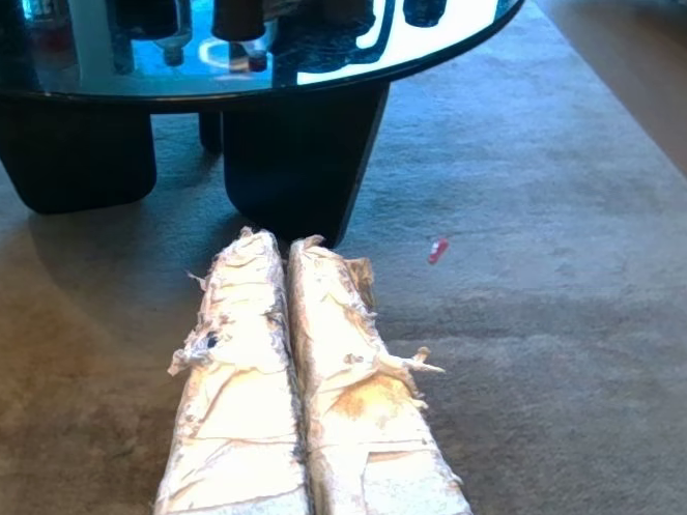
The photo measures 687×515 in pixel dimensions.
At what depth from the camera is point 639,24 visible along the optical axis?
192.5 centimetres

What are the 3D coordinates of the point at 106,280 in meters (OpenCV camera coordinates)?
(-0.381, 0.036, 1.027)

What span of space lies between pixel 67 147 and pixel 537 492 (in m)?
0.847

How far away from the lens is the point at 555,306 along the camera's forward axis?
1.078m

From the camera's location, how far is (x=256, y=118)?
1000mm

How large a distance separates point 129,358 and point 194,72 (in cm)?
44.3

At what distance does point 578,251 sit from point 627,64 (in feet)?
2.501

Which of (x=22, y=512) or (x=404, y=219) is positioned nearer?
(x=22, y=512)

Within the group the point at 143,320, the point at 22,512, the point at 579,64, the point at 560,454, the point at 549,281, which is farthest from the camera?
the point at 579,64

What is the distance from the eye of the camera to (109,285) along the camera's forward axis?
101.9 cm

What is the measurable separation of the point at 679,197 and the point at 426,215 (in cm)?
46.6

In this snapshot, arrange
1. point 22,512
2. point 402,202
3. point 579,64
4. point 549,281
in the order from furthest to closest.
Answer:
point 579,64, point 402,202, point 549,281, point 22,512

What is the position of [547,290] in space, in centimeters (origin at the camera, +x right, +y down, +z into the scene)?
(30.9, 5.4, 110.6)

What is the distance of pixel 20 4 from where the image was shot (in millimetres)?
769

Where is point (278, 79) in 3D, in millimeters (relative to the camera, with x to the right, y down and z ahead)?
(-66, -173, 663)

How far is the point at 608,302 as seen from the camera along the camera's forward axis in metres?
1.097

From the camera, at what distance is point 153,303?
1.002m

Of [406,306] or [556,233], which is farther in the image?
[556,233]

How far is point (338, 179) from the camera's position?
985 mm

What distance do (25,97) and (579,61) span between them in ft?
4.739

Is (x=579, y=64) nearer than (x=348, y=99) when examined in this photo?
No

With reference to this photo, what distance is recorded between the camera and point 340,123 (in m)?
0.918

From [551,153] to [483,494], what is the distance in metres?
0.800
